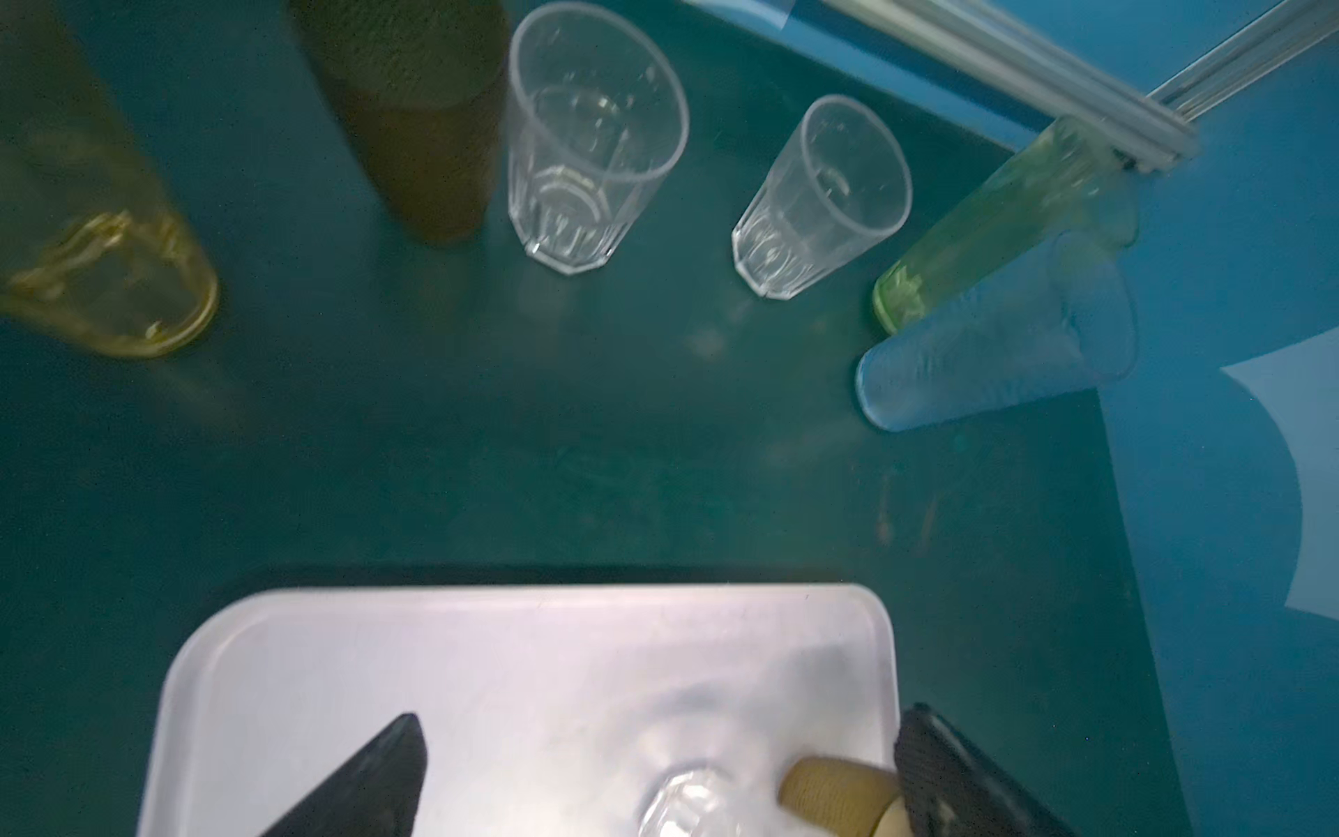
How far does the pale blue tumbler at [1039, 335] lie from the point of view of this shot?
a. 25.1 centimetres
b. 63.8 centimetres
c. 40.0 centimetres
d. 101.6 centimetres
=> a.
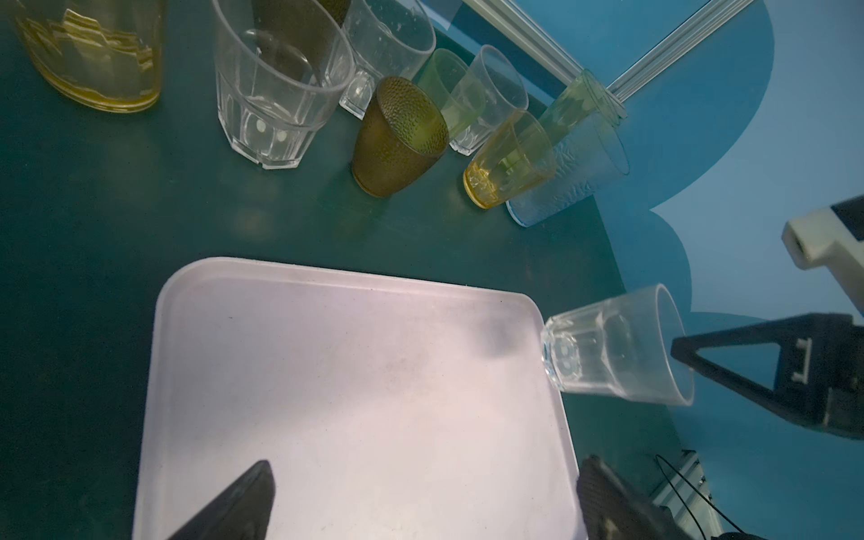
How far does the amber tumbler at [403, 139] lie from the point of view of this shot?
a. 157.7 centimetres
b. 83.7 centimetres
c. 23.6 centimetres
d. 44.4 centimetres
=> c.
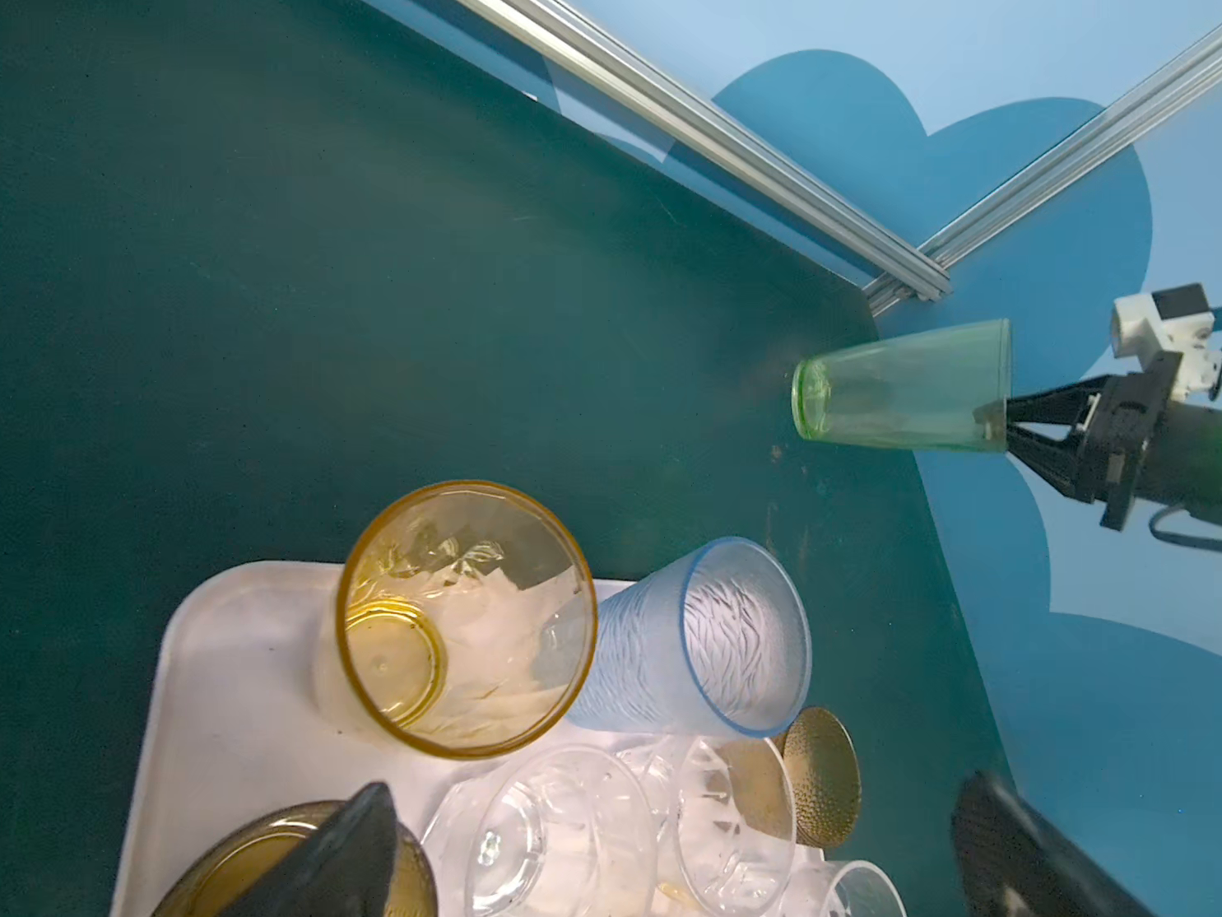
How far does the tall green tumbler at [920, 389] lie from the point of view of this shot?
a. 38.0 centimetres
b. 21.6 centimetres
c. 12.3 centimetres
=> a.
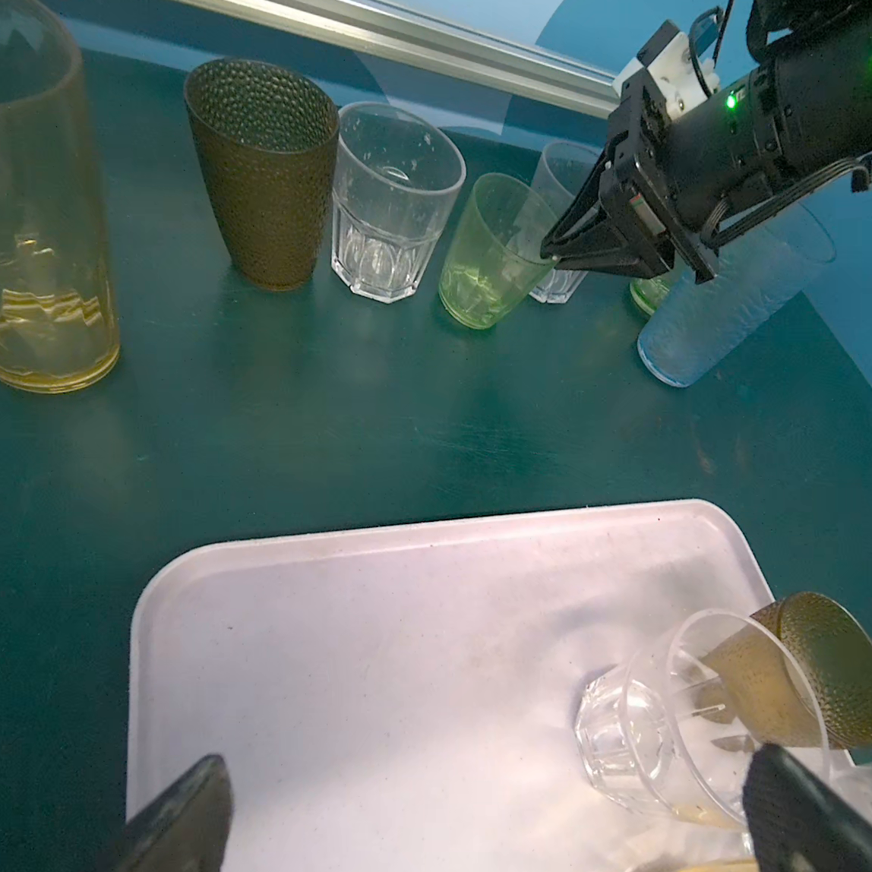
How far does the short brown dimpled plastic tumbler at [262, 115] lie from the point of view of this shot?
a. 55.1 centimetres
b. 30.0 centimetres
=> b.
